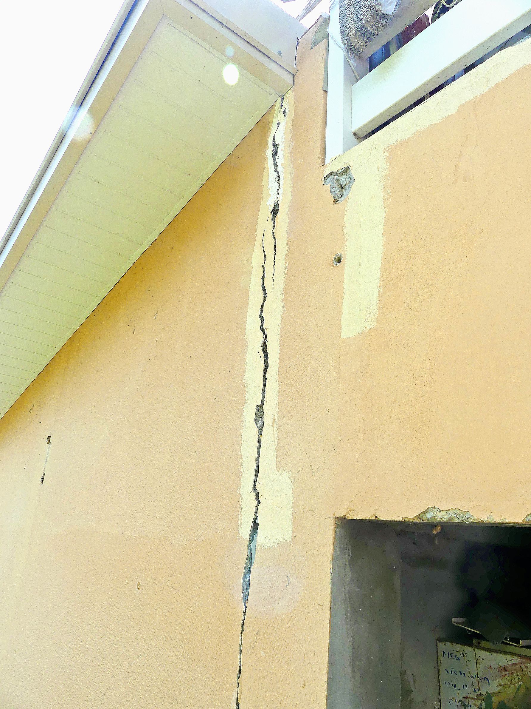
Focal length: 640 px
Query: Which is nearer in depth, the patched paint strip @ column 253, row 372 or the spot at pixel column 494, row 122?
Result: The spot at pixel column 494, row 122
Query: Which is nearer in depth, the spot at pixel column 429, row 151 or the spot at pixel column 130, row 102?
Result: The spot at pixel column 429, row 151
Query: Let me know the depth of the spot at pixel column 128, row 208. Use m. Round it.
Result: 3.7 m
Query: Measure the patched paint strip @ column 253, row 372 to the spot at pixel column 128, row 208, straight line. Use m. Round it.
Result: 1.5 m
